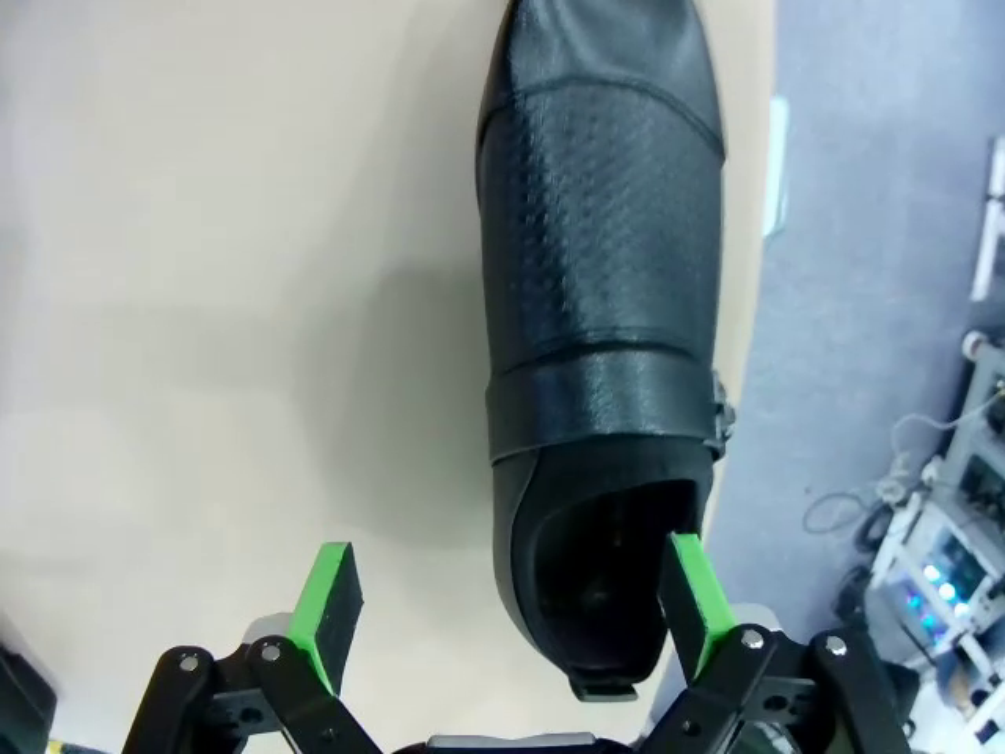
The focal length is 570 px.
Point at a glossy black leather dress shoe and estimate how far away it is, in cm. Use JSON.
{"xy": [602, 153], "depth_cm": 14.7}
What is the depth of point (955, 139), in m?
1.082
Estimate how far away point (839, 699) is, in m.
0.074
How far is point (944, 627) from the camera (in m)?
1.540
